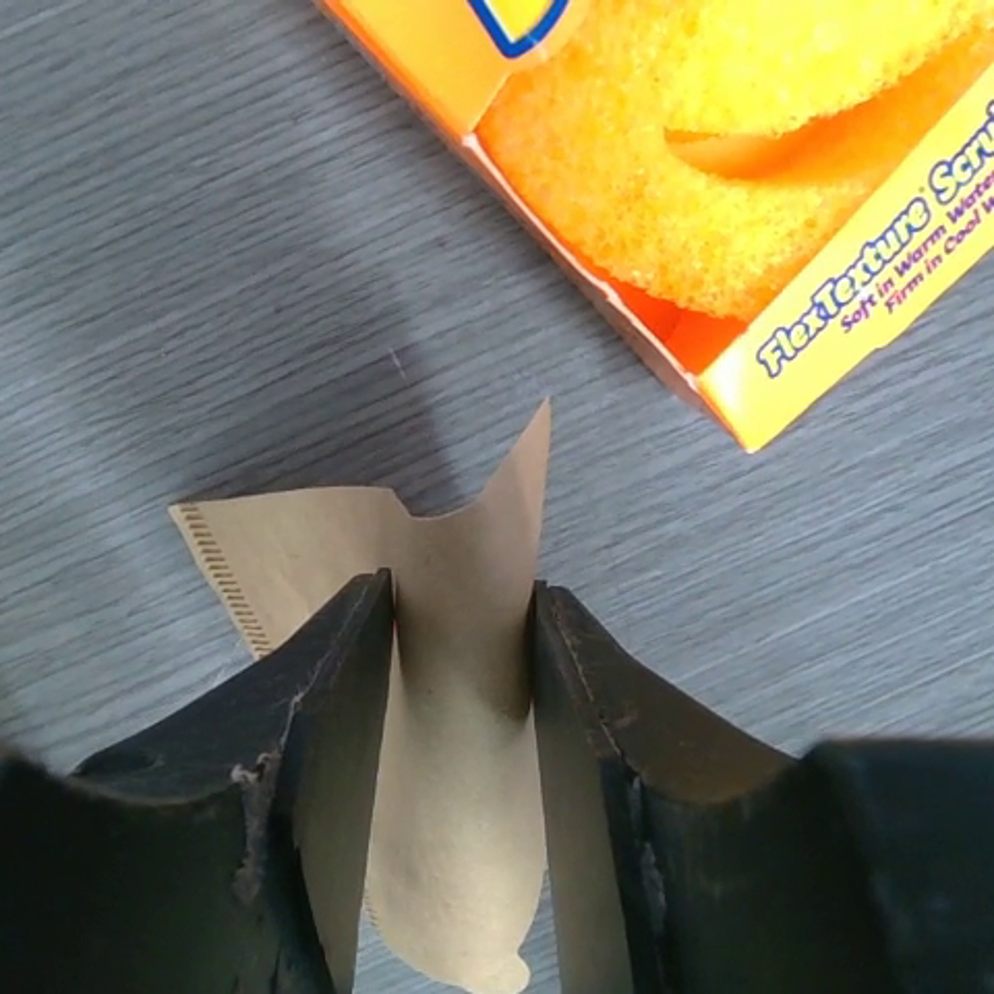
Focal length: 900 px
Want the orange sponge box at (771, 143) farther from the image centre? Push it from which side, left or right?
a: left
b: right
a
Would a gripper starting at the right edge of the image have less or more risk of hitting the orange sponge box at (771, 143) than one at the left edge?
a: more
b: less
a
